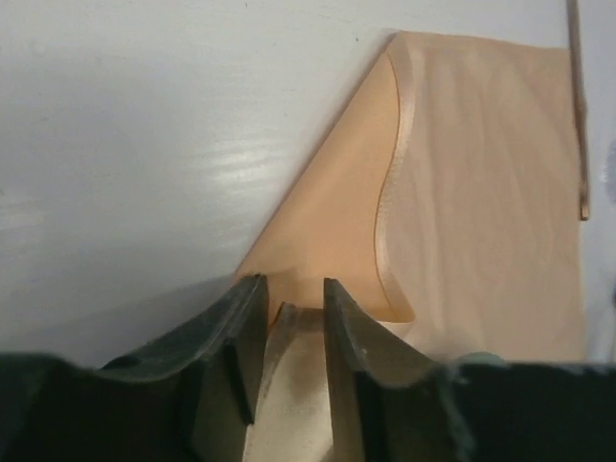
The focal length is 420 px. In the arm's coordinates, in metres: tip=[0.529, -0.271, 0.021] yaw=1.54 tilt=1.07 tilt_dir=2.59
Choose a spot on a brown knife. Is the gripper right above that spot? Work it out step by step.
Brown knife: pixel (572, 0)
Going straight down, the gripper lands at: (284, 281)
Error right in the image ≈ 0.306 m
Error up in the image ≈ 0.213 m
Image right, in the arm's axes = (cos(yaw), sin(yaw)) = (cos(1.54), sin(1.54)) = (0.031, 1.000)
Image up, in the arm's axes = (-sin(yaw), cos(yaw)) = (-1.000, 0.031)
Move = error right × image right + error up × image up = 0.306 × (0.031, 1.000) + 0.213 × (-1.000, 0.031) = (-0.204, 0.313) m
Goal = tip + move = (0.529, -0.271) + (-0.204, 0.313) = (0.325, 0.042) m
Length of the move = √((-0.204)² + 0.313²) = 0.374 m
Lined up (within 0.02 m)? 0.374 ≥ 0.02, so no
